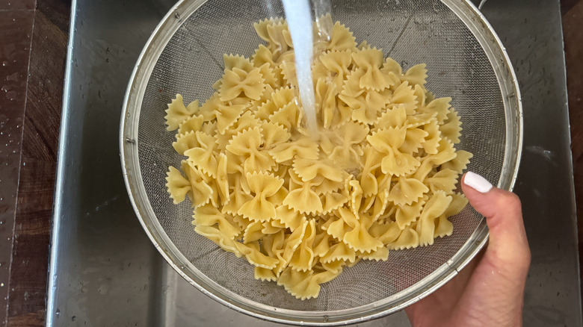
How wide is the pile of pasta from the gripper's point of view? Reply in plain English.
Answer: I'd estimate 0.180 meters.
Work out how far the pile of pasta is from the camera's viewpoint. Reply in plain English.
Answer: I'd estimate 0.368 meters.
